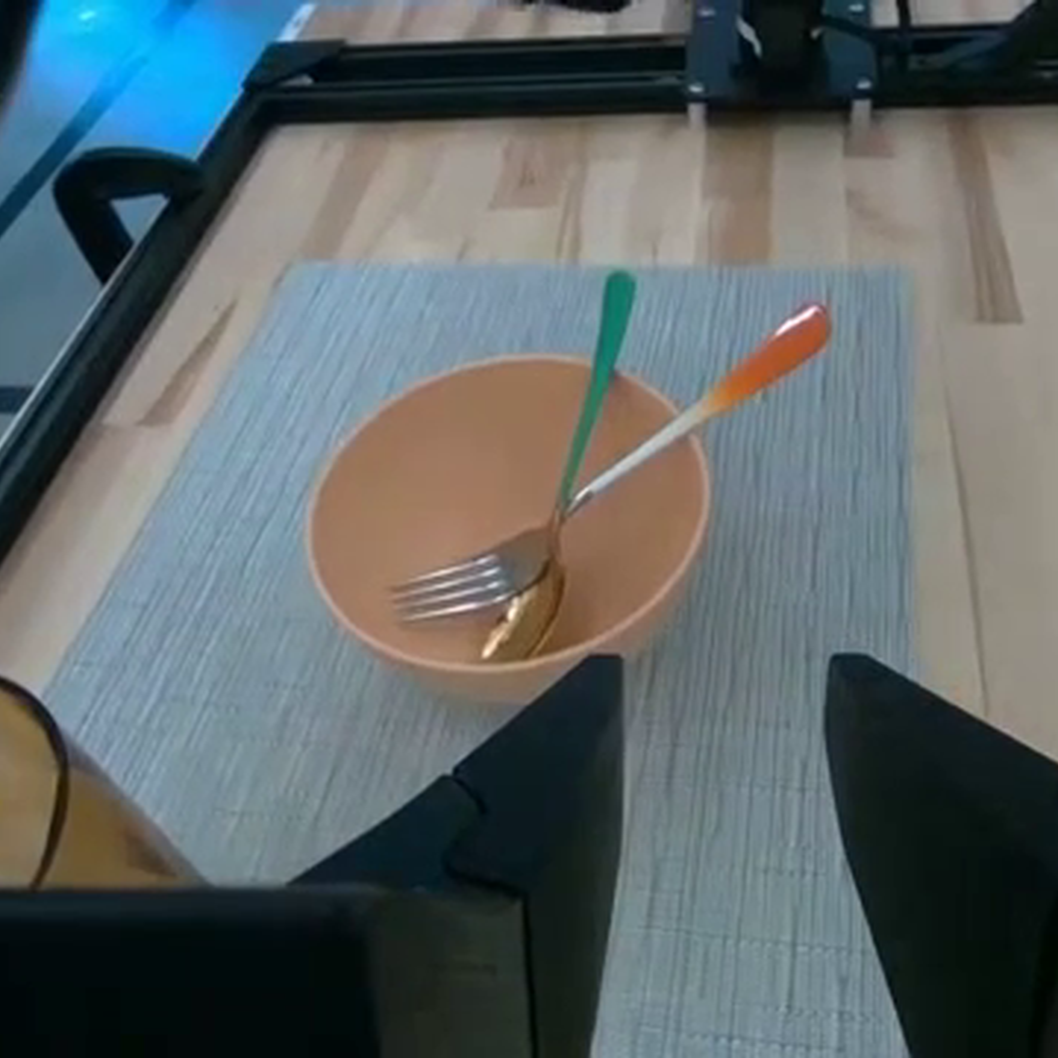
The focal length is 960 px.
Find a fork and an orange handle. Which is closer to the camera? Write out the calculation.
Fork: at (477, 583), depth ≈ 38.0 cm
Orange handle: at (797, 339), depth ≈ 33.7 cm
Compare the depths: 33.7 < 38.0
Closer to the camera: orange handle
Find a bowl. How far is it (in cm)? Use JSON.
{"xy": [439, 480], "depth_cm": 39.8}
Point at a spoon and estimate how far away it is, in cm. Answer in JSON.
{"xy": [524, 630], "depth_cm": 36.9}
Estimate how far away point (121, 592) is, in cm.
42.7
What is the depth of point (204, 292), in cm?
56.0
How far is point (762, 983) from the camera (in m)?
0.306
